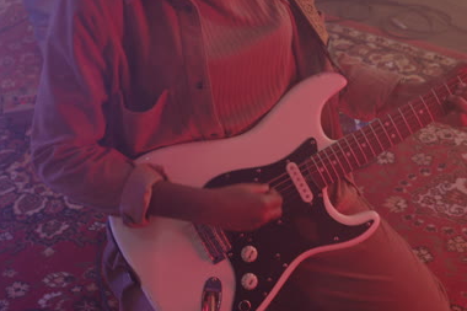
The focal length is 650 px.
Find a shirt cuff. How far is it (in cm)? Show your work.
Location: (139, 193)
Opposite edges: (128, 225), (149, 165)
Apparent size = sqrt((149 - 128)^2 + (225 - 165)^2) = 64 px
True size ≈ 11.0 cm
Distance = focal length * true size / apparent size = 650 * 11.0 / 64 = 111.7 cm
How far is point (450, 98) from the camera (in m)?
1.271
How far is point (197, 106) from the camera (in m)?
1.174
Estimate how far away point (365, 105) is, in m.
1.370
